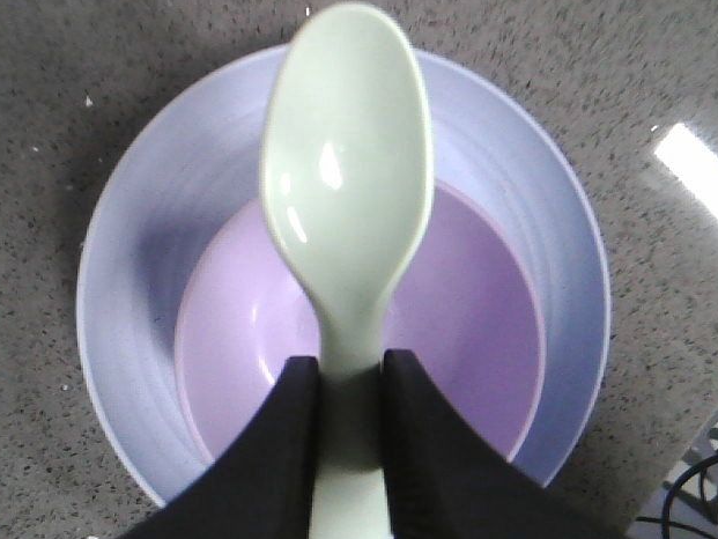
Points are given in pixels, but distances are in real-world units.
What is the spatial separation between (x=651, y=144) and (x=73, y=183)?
270 mm

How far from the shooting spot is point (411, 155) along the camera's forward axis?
0.118 m

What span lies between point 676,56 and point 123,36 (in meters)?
0.267

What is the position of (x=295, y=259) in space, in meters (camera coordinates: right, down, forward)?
(-0.013, -0.002, 0.117)

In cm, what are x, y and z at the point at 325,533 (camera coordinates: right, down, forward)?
(-0.7, 5.1, 11.4)

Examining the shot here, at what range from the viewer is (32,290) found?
23.5 cm

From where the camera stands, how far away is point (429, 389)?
10.1 cm

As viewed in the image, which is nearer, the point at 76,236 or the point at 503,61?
the point at 76,236

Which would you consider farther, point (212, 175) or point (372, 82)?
point (212, 175)

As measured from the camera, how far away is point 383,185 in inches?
4.66

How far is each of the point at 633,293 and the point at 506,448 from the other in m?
0.121

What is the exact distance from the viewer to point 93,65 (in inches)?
9.43

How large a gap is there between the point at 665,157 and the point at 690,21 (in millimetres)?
74

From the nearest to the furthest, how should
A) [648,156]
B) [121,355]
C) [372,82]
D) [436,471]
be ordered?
1. [436,471]
2. [372,82]
3. [121,355]
4. [648,156]

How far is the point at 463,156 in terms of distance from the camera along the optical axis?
26.0 cm

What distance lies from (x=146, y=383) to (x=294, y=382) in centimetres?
14.0

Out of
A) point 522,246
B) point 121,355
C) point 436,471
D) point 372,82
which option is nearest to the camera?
point 436,471

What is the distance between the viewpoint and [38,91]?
9.29 inches

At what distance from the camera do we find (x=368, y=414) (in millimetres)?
115

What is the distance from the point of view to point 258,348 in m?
0.240

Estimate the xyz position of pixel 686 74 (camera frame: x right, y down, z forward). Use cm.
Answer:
(16.6, -9.9, 29.2)

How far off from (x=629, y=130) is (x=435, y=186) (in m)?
0.139
